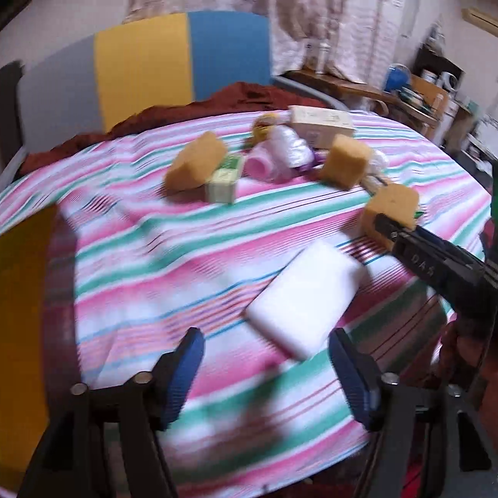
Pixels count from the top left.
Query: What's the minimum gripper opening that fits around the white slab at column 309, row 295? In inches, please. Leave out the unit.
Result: 2.4
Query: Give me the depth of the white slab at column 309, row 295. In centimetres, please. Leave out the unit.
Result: 18.2
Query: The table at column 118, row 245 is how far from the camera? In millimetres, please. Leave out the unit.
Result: 208
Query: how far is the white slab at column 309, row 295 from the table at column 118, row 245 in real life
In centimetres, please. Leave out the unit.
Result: 19.3
